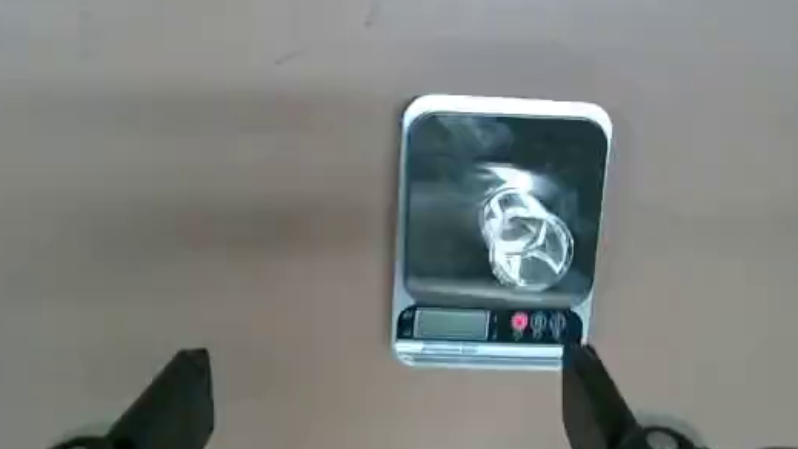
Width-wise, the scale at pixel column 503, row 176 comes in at 5.5 inches.
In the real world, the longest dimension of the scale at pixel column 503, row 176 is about 7.9 inches.
